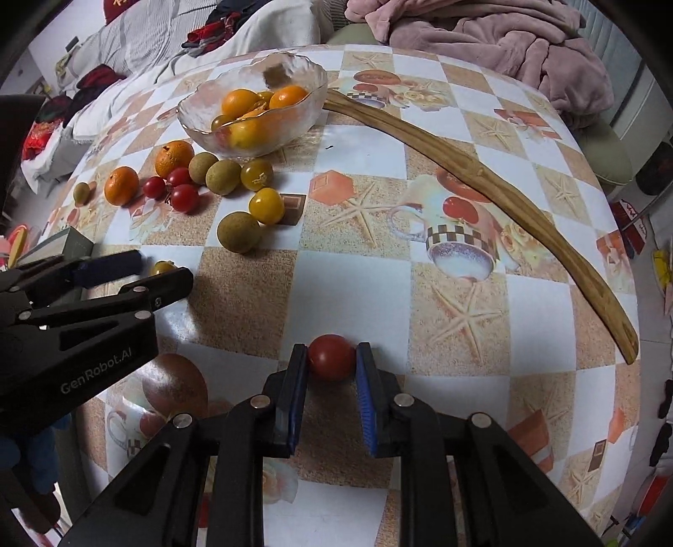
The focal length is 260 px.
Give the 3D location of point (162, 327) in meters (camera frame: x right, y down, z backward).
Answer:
(-0.108, 0.026, -0.141)

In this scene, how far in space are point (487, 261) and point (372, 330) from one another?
87 millimetres

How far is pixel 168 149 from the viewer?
0.16 metres

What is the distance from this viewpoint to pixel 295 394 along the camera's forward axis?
3.18 inches

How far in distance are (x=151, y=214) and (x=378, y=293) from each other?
0.19m

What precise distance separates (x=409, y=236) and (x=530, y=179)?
0.478ft

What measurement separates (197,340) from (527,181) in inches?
11.05

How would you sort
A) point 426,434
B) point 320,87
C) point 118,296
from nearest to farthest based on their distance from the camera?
point 426,434, point 118,296, point 320,87

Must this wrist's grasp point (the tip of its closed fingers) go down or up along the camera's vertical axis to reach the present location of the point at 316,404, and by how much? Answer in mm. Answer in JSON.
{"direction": "down", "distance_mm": 23}

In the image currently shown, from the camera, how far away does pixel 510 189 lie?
149 millimetres

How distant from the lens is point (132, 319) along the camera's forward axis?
73 millimetres

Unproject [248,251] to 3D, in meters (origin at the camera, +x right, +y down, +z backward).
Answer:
(-0.051, -0.022, -0.154)

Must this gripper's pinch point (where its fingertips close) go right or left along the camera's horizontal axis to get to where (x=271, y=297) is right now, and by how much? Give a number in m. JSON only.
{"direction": "left", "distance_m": 0.034}

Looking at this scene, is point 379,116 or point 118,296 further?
point 379,116

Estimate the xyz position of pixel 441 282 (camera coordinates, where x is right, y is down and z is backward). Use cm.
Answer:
(6.4, -0.3, -13.9)

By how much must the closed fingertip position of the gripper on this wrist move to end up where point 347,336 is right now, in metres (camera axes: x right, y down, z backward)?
(0.008, -0.011, -0.004)

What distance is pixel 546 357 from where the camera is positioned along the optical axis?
11.7cm

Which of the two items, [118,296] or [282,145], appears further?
[282,145]

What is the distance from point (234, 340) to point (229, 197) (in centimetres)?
10.3

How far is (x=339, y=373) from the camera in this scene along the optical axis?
0.11 m

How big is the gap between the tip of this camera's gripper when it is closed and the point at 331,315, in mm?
23

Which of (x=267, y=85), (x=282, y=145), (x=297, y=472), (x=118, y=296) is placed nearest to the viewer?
(x=118, y=296)

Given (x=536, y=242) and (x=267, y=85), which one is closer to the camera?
(x=536, y=242)

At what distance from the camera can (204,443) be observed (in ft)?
0.20

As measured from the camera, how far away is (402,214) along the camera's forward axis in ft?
0.51

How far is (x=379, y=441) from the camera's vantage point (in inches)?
2.46

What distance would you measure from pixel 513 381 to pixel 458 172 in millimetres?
146
